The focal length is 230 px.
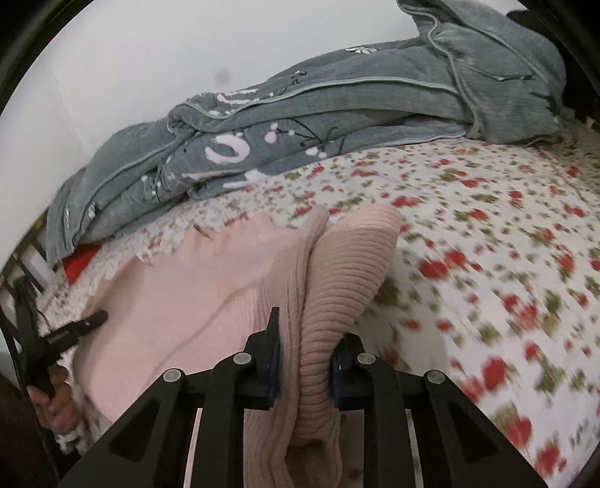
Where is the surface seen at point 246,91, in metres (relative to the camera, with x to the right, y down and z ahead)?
(-0.145, -0.410, 0.462)

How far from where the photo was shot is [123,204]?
48.6 cm

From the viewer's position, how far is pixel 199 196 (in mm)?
477

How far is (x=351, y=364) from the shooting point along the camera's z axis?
3.01 inches

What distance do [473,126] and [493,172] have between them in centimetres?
13.6

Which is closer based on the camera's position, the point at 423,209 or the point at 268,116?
the point at 423,209

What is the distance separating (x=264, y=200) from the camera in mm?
364

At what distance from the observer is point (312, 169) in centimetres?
37.1

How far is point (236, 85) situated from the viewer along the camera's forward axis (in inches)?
22.68

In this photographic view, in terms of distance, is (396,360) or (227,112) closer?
(396,360)

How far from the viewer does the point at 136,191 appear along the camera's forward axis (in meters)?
0.470

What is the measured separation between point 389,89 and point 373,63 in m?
0.072

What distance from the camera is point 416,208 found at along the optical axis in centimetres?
21.2

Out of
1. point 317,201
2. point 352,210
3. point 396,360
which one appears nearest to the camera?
point 396,360

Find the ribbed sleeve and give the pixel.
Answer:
(348, 270)

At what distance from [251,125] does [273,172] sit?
108 millimetres

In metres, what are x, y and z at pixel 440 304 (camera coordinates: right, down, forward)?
(0.087, 0.031, 0.128)

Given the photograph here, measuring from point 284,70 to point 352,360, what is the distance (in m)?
0.723
